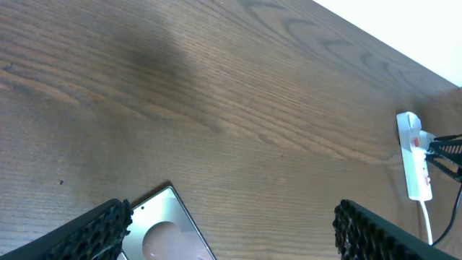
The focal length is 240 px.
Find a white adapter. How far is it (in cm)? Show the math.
Location: (416, 139)
Edges: (413, 114), (426, 200)
Span in pixels = sqrt((426 - 413)**2 + (200 - 114)**2) = 87 px
Real span ~ 20.1 cm
Depth = focal length * real span / span in pixels = 240 * 20.1 / 87 = 55.4 cm
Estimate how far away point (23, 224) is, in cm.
21.7
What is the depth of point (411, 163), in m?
0.53
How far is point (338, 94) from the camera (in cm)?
48.8
